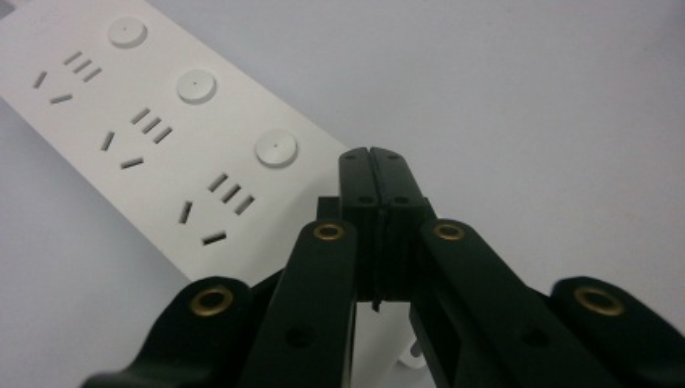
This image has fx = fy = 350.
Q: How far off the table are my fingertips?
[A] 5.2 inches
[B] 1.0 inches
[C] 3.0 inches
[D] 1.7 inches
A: D
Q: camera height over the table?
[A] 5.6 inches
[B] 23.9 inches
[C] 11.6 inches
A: A
